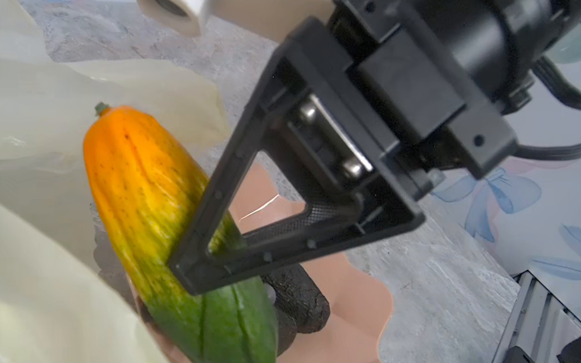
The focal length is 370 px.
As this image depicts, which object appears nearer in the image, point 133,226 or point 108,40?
point 133,226

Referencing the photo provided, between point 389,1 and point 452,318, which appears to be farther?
point 452,318

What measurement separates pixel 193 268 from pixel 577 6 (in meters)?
0.15

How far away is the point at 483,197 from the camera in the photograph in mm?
735

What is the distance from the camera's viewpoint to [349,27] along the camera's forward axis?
4.68 inches

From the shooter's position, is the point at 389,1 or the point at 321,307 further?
the point at 321,307

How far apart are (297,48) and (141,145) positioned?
65mm

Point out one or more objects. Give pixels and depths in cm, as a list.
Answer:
- orange-green mango (136, 190): 12.8 cm

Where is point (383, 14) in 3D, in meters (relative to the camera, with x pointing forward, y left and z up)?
(0.117, -0.024, 0.043)

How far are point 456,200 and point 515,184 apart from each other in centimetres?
8.8

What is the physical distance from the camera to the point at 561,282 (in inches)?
27.85

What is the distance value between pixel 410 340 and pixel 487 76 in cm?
38.5

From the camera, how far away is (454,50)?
138 millimetres

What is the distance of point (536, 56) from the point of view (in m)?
0.15

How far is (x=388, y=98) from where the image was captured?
11.4 cm

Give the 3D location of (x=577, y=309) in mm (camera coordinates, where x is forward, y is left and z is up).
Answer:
(706, -445, -196)

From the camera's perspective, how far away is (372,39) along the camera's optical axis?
116 millimetres

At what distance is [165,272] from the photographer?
130 millimetres
